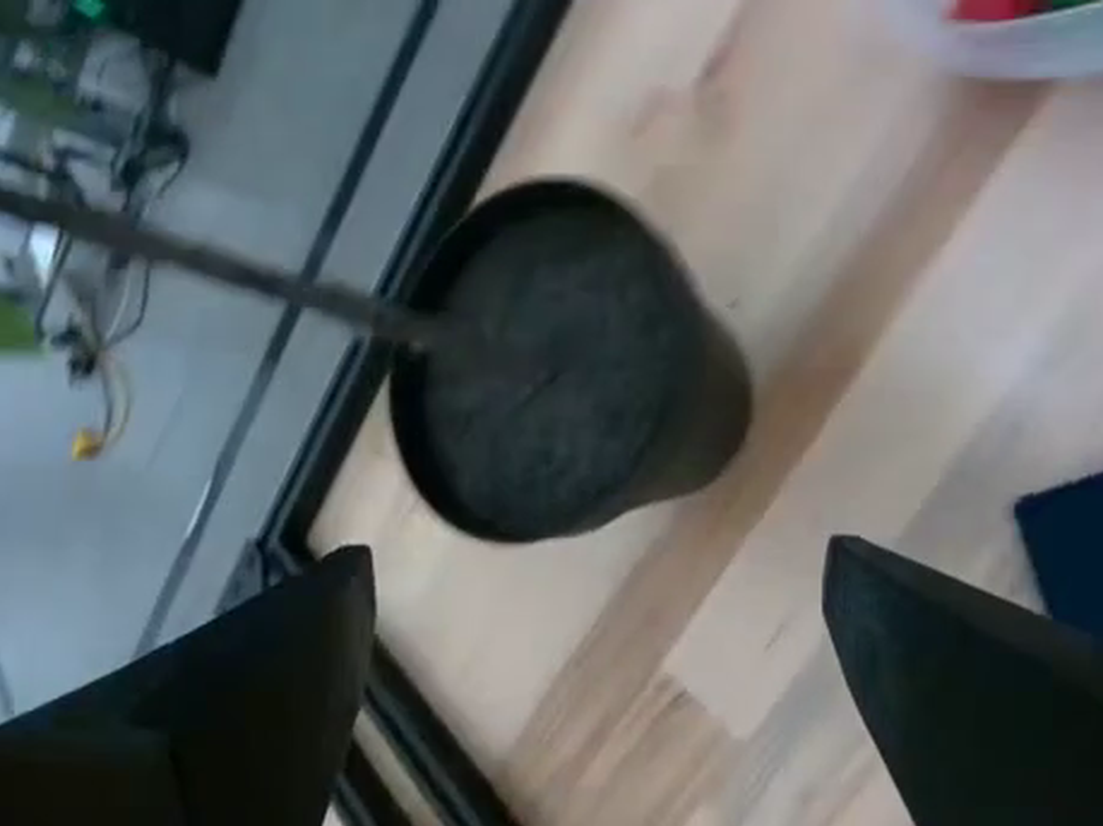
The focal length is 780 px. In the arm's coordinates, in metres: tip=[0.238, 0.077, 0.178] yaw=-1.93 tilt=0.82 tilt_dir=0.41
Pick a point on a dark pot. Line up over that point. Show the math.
Dark pot: pixel (563, 361)
Going straight down, the gripper lands at: (899, 590)
Error right in the image ≈ -0.081 m
Error up in the image ≈ 0.076 m
Image right, in the arm's axes = (cos(yaw), sin(yaw)) = (cos(-1.93), sin(-1.93)) = (-0.352, -0.936)
Image up, in the arm's axes = (-sin(yaw), cos(yaw)) = (0.936, -0.352)
Move = error right × image right + error up × image up = -0.081 × (-0.352, -0.936) + 0.076 × (0.936, -0.352) = (0.100, 0.049) m
Target = tip + move = (0.238, 0.077) + (0.100, 0.049) = (0.338, 0.126) m
Distance to move = √(0.100² + 0.049²) = 0.111 m
Lined up already (within 0.02 m)? 0.111 ≥ 0.02, so no
